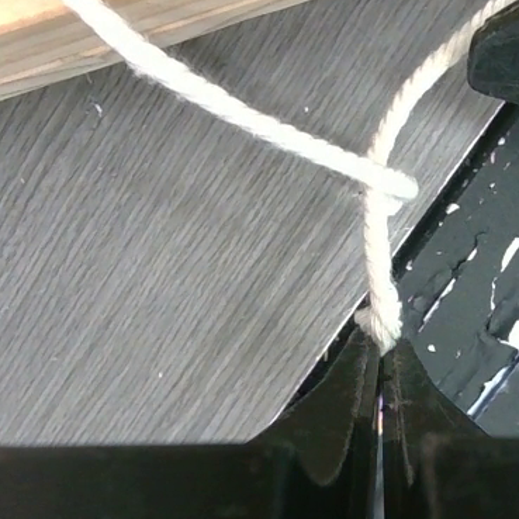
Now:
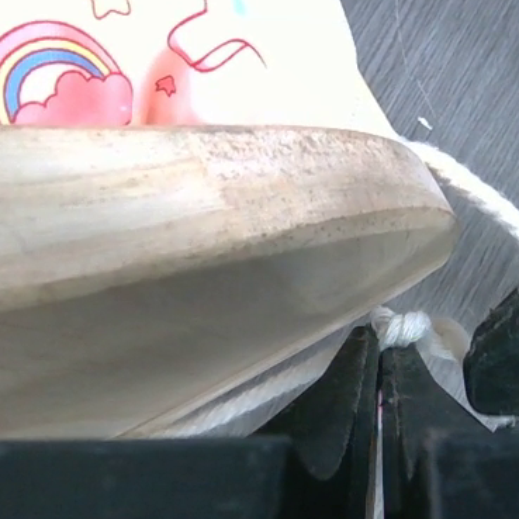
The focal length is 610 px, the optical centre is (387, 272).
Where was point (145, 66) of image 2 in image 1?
out of view
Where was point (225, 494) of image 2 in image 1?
on the gripper
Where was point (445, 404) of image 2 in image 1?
on the gripper
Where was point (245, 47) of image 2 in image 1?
out of view
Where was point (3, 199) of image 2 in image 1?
out of view
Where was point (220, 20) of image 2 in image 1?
out of view
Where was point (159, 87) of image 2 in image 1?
out of view
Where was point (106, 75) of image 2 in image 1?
out of view
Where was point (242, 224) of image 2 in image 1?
out of view
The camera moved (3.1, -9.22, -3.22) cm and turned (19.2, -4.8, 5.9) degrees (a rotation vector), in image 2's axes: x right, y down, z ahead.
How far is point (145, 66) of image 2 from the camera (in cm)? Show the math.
Match in image 1: out of view, so can't triangulate
Depth ≈ 10.9 cm
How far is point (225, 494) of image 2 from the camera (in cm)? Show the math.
Match in image 1: it moves with the camera, so can't triangulate
Depth ≈ 3.2 cm
